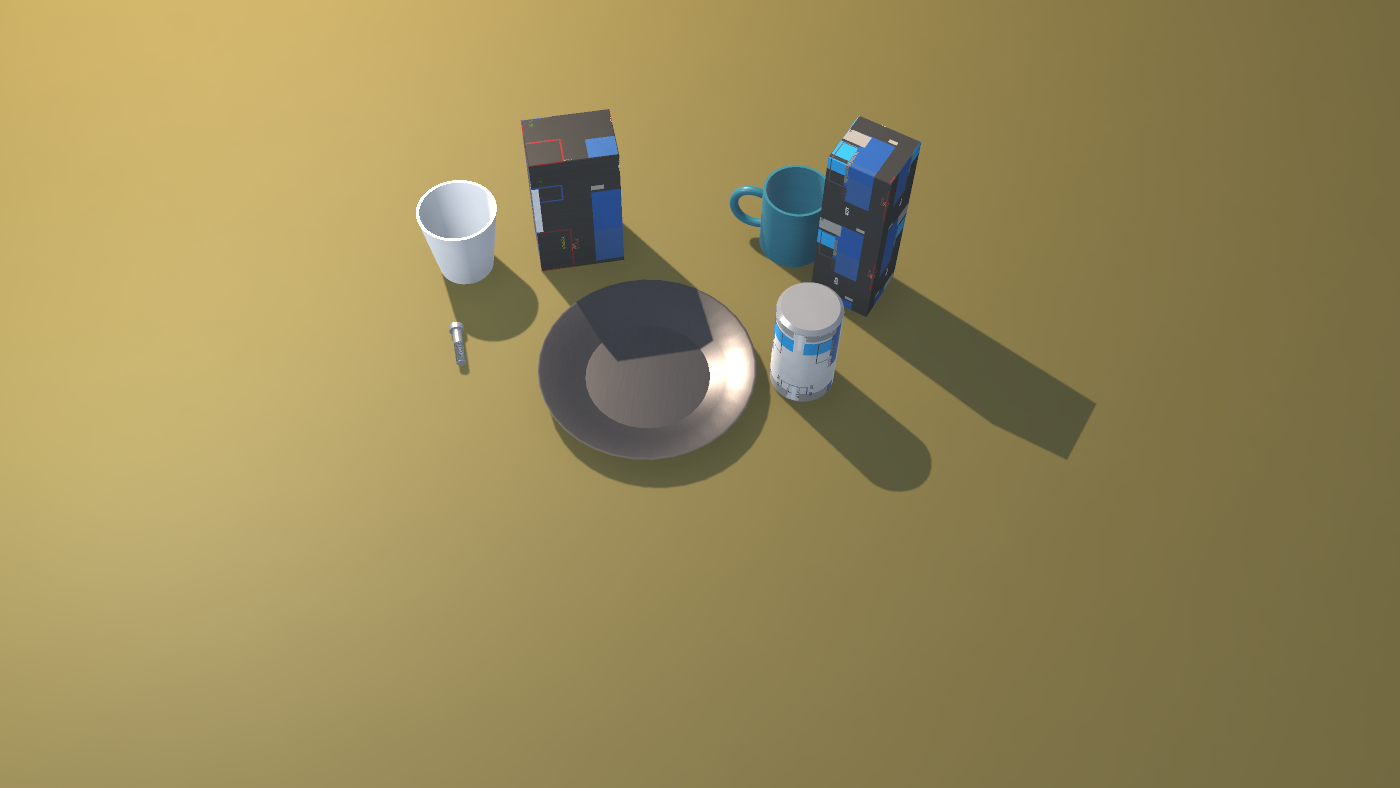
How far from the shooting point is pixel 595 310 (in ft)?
4.827

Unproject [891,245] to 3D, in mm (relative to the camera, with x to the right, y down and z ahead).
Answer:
(199, -154, 1440)

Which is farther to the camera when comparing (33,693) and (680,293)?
(680,293)

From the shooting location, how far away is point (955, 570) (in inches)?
52.17

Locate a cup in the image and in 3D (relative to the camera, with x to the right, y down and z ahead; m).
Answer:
(456, 220), at (-0.265, -0.189, 1.510)

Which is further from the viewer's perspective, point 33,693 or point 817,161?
point 817,161

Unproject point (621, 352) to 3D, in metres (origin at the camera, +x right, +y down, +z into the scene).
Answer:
(-0.082, -0.044, 1.456)

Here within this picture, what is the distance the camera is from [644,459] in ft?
4.471

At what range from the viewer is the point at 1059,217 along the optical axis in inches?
61.95

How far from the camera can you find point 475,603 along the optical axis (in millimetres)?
1299

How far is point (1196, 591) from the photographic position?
131.7 cm

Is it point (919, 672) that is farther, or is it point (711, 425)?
point (711, 425)

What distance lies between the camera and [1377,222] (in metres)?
1.577

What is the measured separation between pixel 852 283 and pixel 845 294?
0.077 ft

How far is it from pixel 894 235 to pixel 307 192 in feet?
2.187

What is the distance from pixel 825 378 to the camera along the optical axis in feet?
4.602

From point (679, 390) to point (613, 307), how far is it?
0.122 metres

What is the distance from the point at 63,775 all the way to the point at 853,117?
108.8 cm

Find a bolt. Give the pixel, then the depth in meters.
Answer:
(458, 342), 1.450 meters
